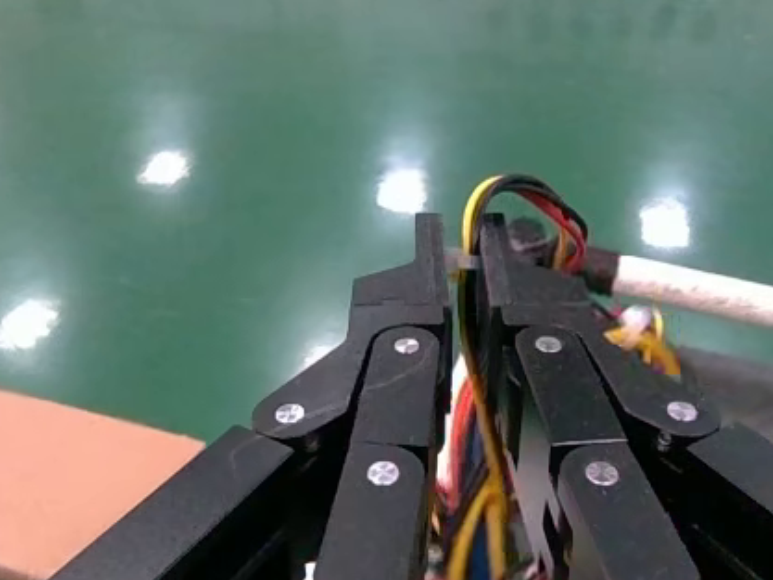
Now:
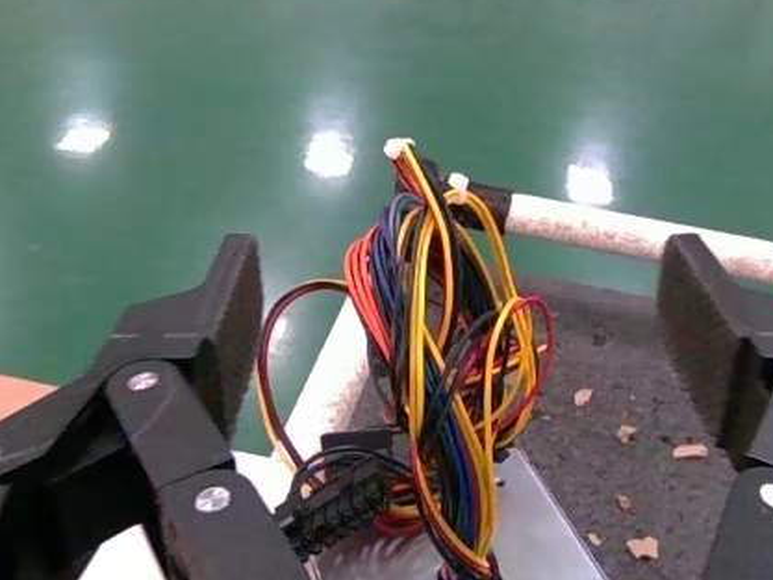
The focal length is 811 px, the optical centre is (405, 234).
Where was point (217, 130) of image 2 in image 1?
[298, 168]
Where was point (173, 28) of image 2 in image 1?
[257, 68]
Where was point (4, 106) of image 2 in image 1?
[97, 142]
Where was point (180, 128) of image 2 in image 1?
[263, 166]
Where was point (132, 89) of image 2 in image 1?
[216, 127]
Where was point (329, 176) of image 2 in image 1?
[405, 215]
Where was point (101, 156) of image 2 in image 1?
[184, 193]
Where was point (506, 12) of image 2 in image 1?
[584, 52]
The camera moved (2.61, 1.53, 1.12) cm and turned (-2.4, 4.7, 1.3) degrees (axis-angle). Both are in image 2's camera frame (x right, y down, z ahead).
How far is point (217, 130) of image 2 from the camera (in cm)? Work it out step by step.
Same point in image 1: (298, 168)
Lens distortion: small
Corrected for the turn = (298, 168) rotated by (2.4, -4.7, -1.3) degrees = (227, 136)
Shift in x = 227 - 217 = 10 px
Pixels from centre = 227 - 405 = -178 px
Depth = (focal length * move right - pixels from centre * move ahead) / shift = (811 * 2.61 - (-178) * 1.12) / 10 = (2116.71 - (-199.36)) / 10 = 2316.07 / 10 = 231.6 cm
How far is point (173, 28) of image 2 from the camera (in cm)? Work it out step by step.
Same point in image 1: (257, 68)
Lens distortion: small
Corrected for the turn = (257, 68) rotated by (2.4, -4.7, -1.3) degrees = (181, 33)
Shift in x = 181 - 173 = 8 px, too small to triangulate
Depth by eye ~ 286.7 cm
